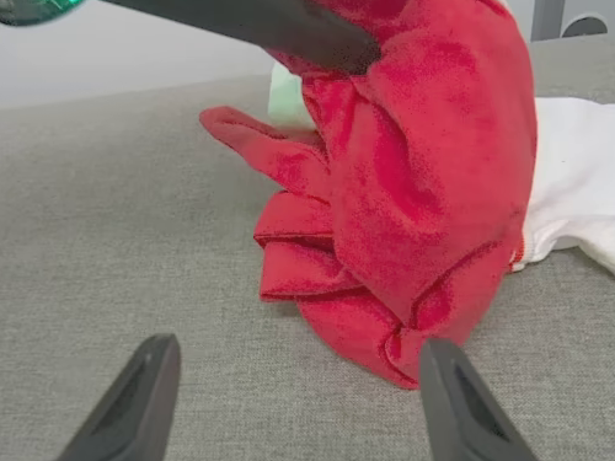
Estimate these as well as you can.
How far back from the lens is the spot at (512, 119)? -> 7.3in
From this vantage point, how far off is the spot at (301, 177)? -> 9.5in
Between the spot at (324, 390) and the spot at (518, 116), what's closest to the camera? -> the spot at (518, 116)
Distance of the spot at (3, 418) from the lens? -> 9.1in
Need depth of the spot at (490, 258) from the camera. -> 7.6in
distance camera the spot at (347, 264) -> 8.1in
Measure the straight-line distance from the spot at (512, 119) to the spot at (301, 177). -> 3.3in
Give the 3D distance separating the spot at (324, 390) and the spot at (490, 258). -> 3.0in
